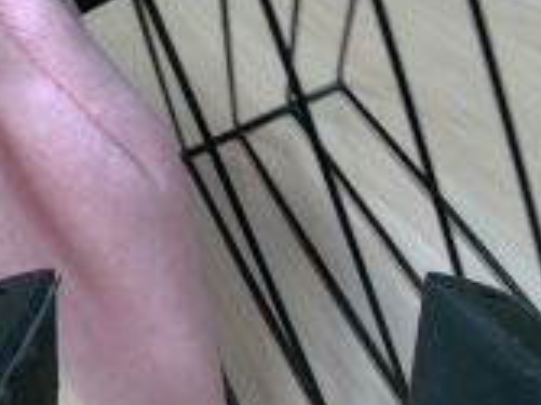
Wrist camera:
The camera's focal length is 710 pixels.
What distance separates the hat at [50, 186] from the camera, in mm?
183 mm.

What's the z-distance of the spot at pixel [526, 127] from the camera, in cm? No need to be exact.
37 cm.

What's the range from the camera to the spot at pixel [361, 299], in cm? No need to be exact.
32 cm.

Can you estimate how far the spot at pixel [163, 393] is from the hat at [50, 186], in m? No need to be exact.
0.08 m.

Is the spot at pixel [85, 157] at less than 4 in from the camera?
No.

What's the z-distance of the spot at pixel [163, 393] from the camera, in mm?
218 mm.

